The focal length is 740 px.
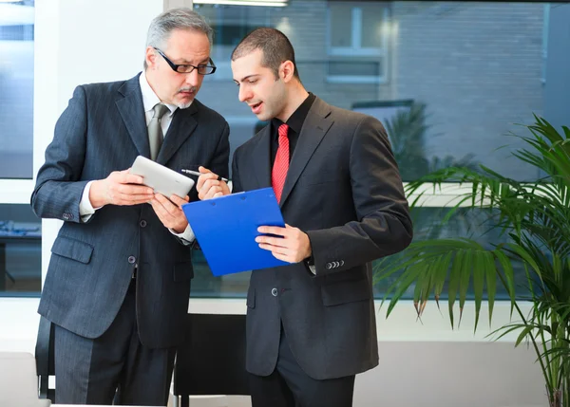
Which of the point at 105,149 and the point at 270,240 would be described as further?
the point at 105,149

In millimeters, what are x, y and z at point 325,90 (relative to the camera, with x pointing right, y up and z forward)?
(234, 654, 4258)

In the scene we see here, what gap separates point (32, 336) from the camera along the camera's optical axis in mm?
4055

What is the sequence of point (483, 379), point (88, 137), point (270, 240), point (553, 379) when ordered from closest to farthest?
1. point (270, 240)
2. point (88, 137)
3. point (553, 379)
4. point (483, 379)

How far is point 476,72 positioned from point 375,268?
4.28 ft

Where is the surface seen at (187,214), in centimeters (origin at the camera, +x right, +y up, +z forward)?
(-28, -3, 208)

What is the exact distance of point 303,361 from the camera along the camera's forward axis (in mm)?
2283

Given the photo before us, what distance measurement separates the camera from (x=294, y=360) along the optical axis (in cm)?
232

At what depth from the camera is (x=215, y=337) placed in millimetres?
2816

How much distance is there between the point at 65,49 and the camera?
3.52 m

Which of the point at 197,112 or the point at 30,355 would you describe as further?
the point at 197,112

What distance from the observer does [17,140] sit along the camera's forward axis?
4.21 meters

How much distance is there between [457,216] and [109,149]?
2.45 m

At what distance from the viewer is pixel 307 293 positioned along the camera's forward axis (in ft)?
7.61

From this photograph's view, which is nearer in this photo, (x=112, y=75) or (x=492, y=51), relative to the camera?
(x=112, y=75)

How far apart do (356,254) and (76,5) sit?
6.89 ft

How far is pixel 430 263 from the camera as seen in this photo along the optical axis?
2.86m

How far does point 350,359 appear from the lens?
229 centimetres

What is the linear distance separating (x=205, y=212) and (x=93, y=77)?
1.74 m

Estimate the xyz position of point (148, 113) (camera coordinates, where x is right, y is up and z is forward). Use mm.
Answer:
(-475, 314, 2562)

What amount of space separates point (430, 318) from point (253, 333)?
7.19 ft

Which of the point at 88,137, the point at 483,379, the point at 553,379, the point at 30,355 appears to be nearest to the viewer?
the point at 30,355

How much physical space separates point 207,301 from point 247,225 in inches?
90.3
